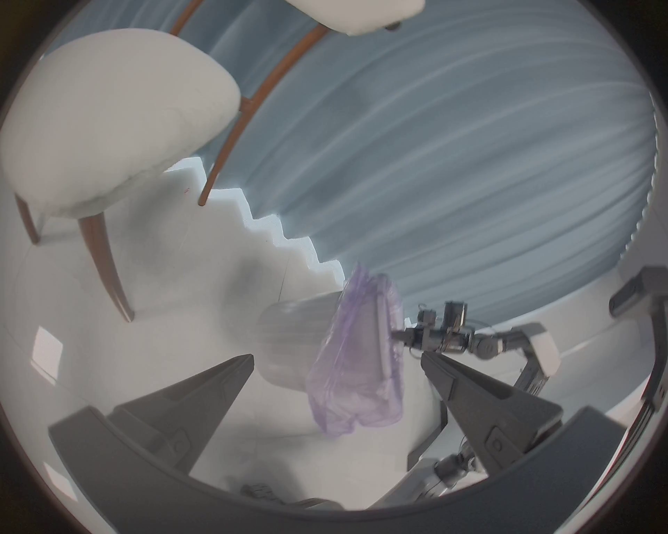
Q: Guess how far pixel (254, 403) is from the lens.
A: 16.8 in
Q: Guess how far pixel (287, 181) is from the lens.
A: 20.3 in
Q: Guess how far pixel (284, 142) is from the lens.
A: 18.9 in
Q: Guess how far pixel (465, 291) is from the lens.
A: 39.0 in
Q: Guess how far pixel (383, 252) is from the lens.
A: 33.4 in
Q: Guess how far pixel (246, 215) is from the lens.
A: 25.7 in
